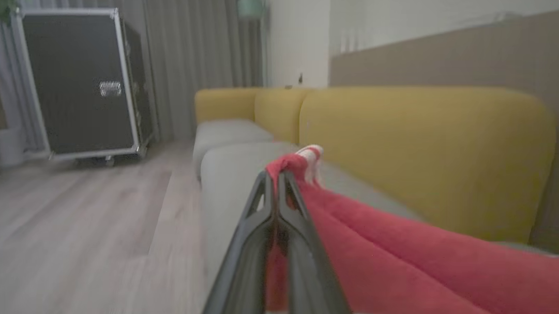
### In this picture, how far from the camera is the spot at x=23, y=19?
About 172 cm

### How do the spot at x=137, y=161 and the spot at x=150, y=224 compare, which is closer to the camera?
The spot at x=150, y=224

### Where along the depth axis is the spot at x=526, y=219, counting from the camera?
About 67 cm

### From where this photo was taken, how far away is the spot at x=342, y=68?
About 165 cm

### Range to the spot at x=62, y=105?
About 195 cm

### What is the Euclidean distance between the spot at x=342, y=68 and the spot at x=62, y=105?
About 219 cm

